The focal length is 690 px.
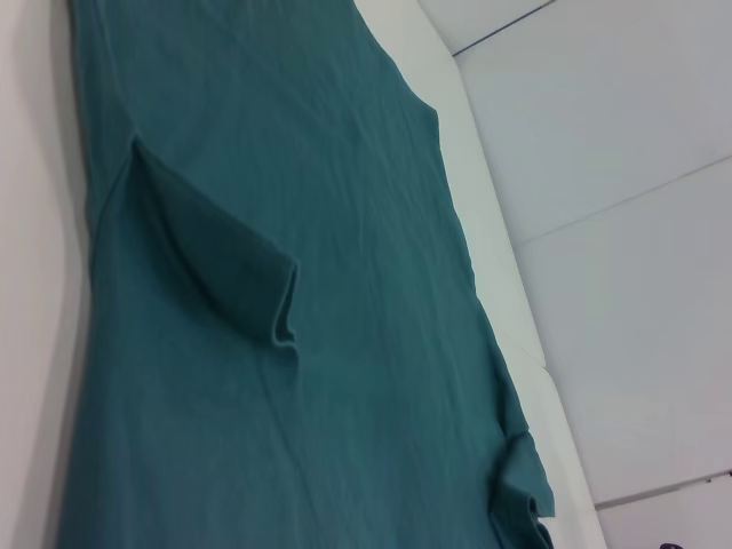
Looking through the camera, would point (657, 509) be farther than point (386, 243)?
Yes

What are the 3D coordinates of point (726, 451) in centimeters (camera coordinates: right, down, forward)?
(41.6, 19.5, 79.4)

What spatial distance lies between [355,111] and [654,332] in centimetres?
51.0

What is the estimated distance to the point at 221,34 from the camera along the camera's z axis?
1.431 feet

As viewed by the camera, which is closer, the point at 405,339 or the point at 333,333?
the point at 333,333

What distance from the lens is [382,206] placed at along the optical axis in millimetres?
575

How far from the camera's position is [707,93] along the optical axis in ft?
3.11

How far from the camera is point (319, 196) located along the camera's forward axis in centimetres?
47.2

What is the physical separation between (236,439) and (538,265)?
2.554 feet

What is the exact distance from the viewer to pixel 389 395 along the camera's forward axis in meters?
0.45

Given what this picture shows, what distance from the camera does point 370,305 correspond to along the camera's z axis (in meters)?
0.47

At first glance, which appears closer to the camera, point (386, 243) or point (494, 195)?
point (386, 243)

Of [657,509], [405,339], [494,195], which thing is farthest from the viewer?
[494,195]

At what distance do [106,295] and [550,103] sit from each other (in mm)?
951

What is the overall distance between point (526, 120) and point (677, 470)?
55.7cm

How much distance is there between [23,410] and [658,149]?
0.93 meters

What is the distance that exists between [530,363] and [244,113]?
1.804 ft

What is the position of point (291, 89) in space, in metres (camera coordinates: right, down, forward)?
(-0.048, -0.136, 0.500)

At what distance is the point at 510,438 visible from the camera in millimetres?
619

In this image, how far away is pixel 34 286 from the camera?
0.24 meters

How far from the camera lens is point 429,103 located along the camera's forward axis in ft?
2.91

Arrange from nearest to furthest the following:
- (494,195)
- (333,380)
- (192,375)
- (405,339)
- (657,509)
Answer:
(192,375) → (333,380) → (405,339) → (657,509) → (494,195)

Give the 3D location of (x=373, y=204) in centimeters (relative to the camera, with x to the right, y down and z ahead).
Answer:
(1.2, -6.0, 55.8)
